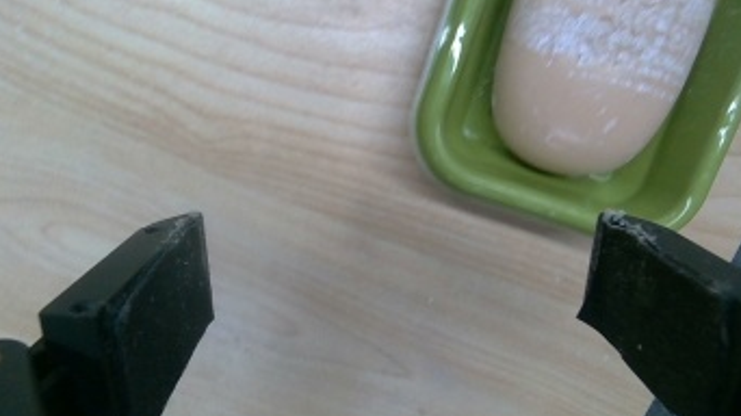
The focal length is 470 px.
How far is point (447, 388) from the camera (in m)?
0.194
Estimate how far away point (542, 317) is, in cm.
18.8
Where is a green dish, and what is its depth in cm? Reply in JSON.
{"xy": [657, 187], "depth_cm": 14.6}
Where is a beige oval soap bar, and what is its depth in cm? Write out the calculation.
Pixel: (607, 24)
Endpoints: (506, 35), (683, 79)
Size in the image = sqrt((683 - 506)**2 + (79 - 35)**2) = 182 px
Real size ~ 5.3 cm
Depth = focal length * real size / size in the image = 470 * 5.3 / 182 = 13.7 cm
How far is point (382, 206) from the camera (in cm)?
17.9
